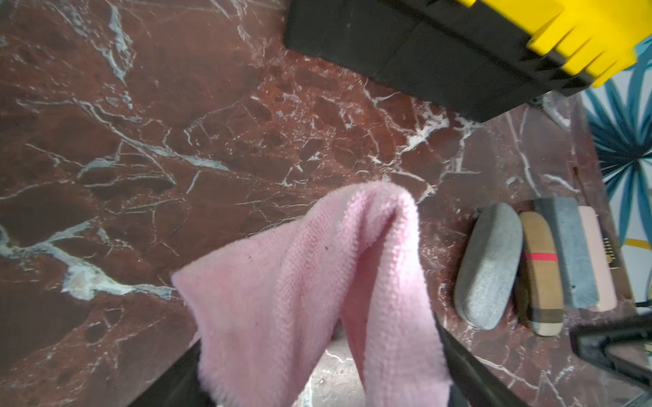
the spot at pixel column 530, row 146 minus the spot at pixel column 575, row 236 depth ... 0.061 m
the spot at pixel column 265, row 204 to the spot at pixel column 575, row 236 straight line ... 0.489 m
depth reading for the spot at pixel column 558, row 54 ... 0.217 m
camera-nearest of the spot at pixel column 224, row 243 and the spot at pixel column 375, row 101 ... The spot at pixel column 224, row 243
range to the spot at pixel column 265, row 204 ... 0.219 m
